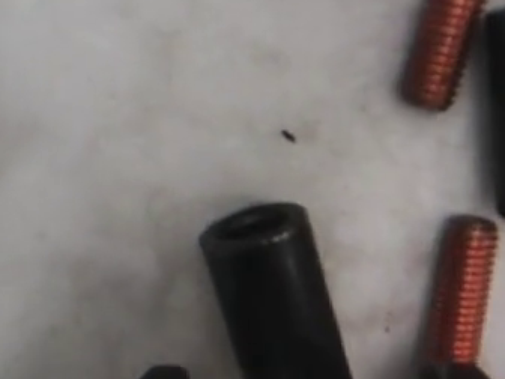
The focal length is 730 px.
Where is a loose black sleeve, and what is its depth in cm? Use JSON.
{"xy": [278, 315], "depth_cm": 11.8}
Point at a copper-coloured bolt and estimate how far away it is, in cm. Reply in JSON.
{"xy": [462, 295], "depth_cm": 13.2}
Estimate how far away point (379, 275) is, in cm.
13.5
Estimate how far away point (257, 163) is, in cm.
12.5
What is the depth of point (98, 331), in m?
0.128
